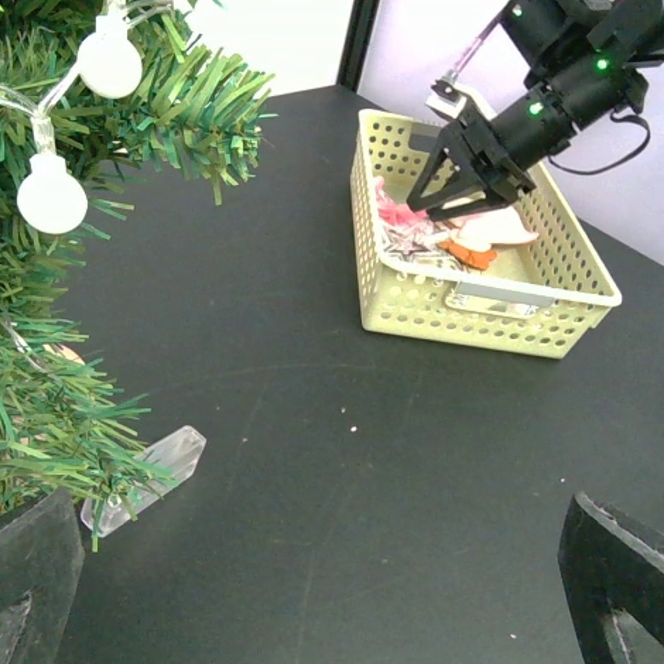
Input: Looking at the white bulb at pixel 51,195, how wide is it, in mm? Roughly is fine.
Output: Around 15 millimeters
